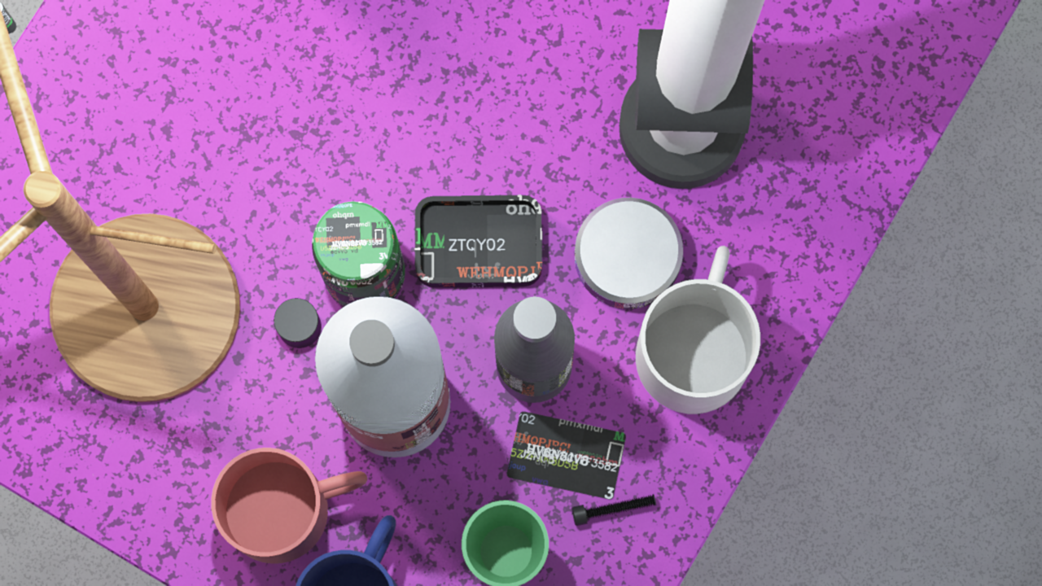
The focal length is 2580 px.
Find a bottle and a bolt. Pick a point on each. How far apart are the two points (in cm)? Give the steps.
Bottle: pixel (534, 349), depth ~ 186.4 cm
Bolt: pixel (610, 509), depth ~ 201.7 cm
Offset across the image ~ 14.2 cm
Depth offset = 201.7 - 186.4 = 15.3 cm
Straight-line distance = sqrt(offset across the image**2 + depth offset**2) = sqrt(14.2**2 + 15.3**2) = 20.9 cm
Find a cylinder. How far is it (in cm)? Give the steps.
Pixel: (297, 322)
Edge pixels: (286, 300), (308, 345)
Size in pixels = sqrt((308 - 286)**2 + (345 - 300)**2) = 50 px
Physical size ~ 4.0 cm
Depth = focal length * physical size / size in pixels = 2580 * 4.0 / 50 = 206.4 cm
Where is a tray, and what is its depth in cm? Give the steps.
Pixel: (478, 241)
Edge pixels: (415, 242), (541, 240)
Size in pixels = sqrt((541 - 415)**2 + (242 - 240)**2) = 126 px
Physical size ~ 10.0 cm
Depth = focal length * physical size / size in pixels = 2580 * 10.0 / 126 = 204.8 cm
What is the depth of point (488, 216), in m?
2.07
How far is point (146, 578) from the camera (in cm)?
270.0
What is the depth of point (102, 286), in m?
2.05
